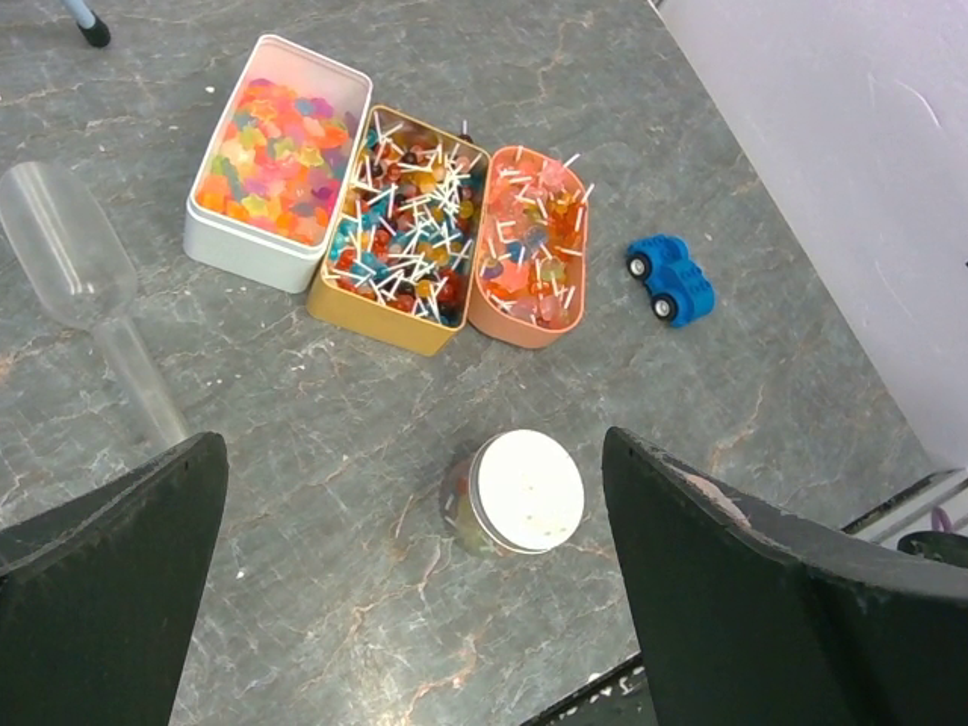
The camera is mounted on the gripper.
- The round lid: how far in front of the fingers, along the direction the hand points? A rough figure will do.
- Approx. 14 centimeters.
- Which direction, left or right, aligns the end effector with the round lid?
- Right, as far as I can tell.
